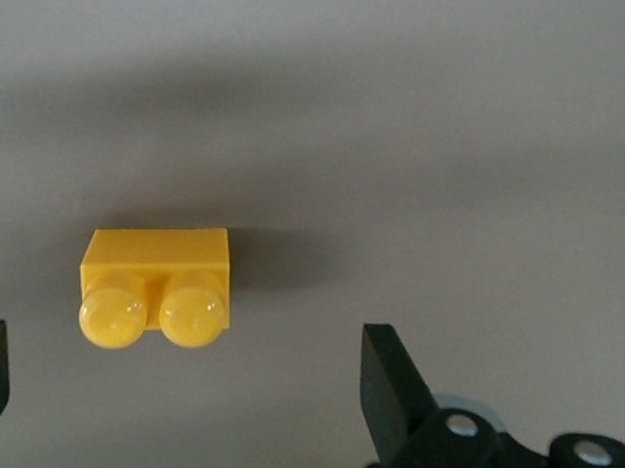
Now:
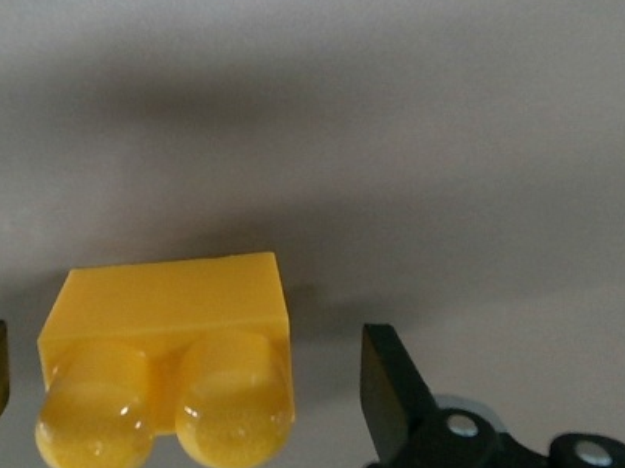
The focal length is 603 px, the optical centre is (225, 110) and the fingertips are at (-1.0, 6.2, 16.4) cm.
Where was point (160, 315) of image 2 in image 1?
[154, 258]
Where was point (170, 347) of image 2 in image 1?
[159, 276]
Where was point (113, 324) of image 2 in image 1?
[125, 261]
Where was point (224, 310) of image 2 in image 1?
[191, 258]
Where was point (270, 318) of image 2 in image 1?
[219, 264]
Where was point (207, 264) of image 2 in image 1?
[184, 232]
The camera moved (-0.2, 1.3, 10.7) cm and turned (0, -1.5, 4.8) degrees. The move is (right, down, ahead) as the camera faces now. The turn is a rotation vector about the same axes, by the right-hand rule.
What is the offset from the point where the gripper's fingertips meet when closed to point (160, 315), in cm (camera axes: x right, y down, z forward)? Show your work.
Match in image 1: (154, 258)
Lens distortion: small
Without the rotation = (154, 258) rotated by (0, 1.5, -4.8) degrees = (183, 262)
Parallax in y = 262 - 315 = -53 px
Pixels from centre = 262 - 110 = 152 px
Depth = (focal length * move down - pixels from centre * move ahead) / parallax = (603 * 1.3 - 152 * 10.7) / (-53) = (783.9 - 1626.4) / (-53) = -842.5 / (-53) = 15.9 cm
Right of the camera = (x - centre x) * depth / focal length = (160 - 225) * 15.9 / 603 = -1.7 cm
Down from the camera = (y - centre y) * depth / focal length = (315 - 110) * 15.9 / 603 = 5.4 cm
Offset = (right, down, depth) - fingertips = (-1.7, 5.4, 15.9) - (-1.0, 6.2, 16.4) = (-0.7, -0.8, -0.5) cm
Is that point where the fingertips would close? yes
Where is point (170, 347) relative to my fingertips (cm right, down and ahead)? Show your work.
Match in image 1: (159, 276)
Lens distortion: small
Without the rotation = (159, 276) rotated by (0, 1.5, -4.8) degrees = (189, 280)
Parallax in y = 280 - 347 = -67 px
Pixels from centre = 280 - 110 = 170 px
Depth = (focal length * move down - pixels from centre * move ahead) / parallax = (603 * 1.3 - 170 * 10.7) / (-67) = (783.9 - 1819) / (-67) = -1035.1 / (-67) = 15.4 cm
Right of the camera = (x - centre x) * depth / focal length = (170 - 225) * 15.4 / 603 = -1.4 cm
Down from the camera = (y - centre y) * depth / focal length = (347 - 110) * 15.4 / 603 = 6.1 cm
Offset = (right, down, depth) - fingertips = (-1.4, 6.1, 15.4) - (-1.0, 6.2, 16.4) = (-0.4, -0.1, -1.0) cm
Is that point where the fingertips would close? yes
